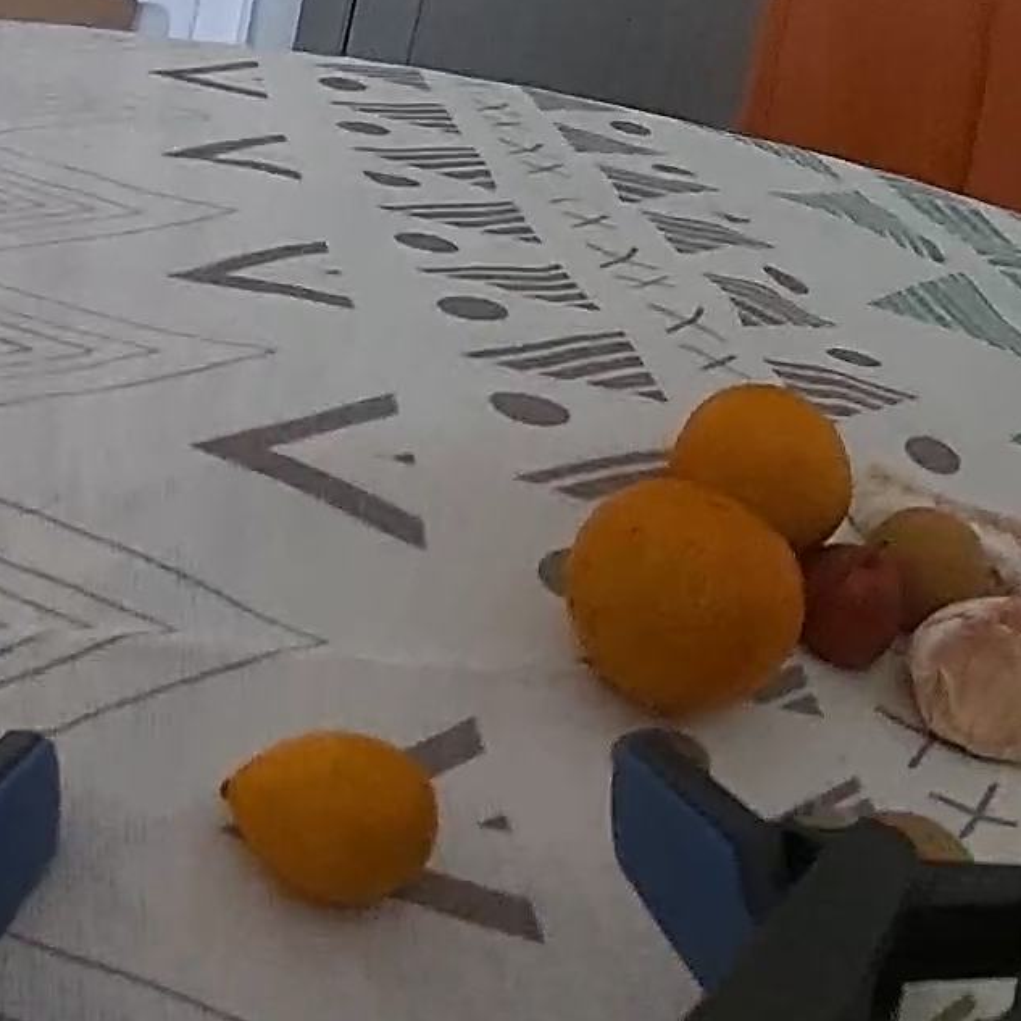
Prompt: Pushed sideways the short way to the frame's border, which border does the small red fruit near <852, 607> hit, left or right?
Response: Right.

Prompt: A horizontal line sweeps up the photo from the bottom edge. Which of the small red fruit near <852, 607> or the small orange citrus near <334, 816> does it touch first?
Response: The small orange citrus.

Prompt: Would the left-right distance between the yellow-green fruit near <937, 563> and the small orange citrus near <334, 816> start shrinking if the yellow-green fruit near <937, 563> rolled toward the left of the picture?
Response: Yes.

Prompt: Rotate the picture 90 degrees anticlockwise: which edge, top or bottom, is the small orange citrus near <334, 816> now closer to?
Response: Bottom.

Prompt: If the camera moved only as far as the yellow-green fruit near <937, 563> is away, would it still fall short of the small orange citrus near <334, 816>?
Response: No.

